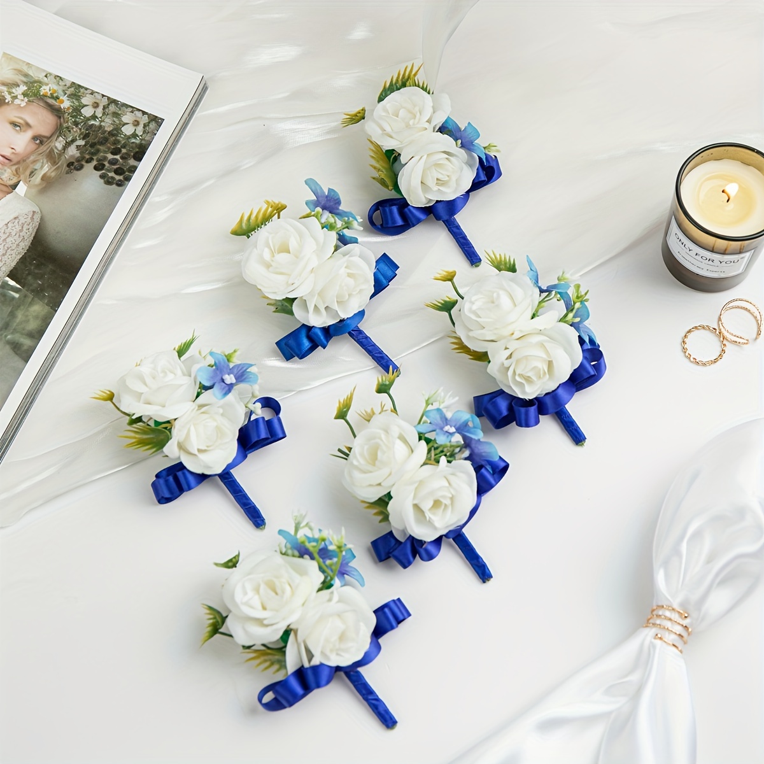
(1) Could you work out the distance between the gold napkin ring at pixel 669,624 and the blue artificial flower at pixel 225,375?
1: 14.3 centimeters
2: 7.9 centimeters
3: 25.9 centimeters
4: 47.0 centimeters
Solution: 3
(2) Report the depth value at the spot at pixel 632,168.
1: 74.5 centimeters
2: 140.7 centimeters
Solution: 1
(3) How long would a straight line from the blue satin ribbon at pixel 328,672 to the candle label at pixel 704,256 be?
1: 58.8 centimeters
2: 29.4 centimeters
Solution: 2
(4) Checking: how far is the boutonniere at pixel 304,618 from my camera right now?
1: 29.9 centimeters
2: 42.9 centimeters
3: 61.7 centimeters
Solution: 3
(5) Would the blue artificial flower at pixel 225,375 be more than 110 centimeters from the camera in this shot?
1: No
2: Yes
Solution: 1
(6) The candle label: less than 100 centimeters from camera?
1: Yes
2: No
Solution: 1
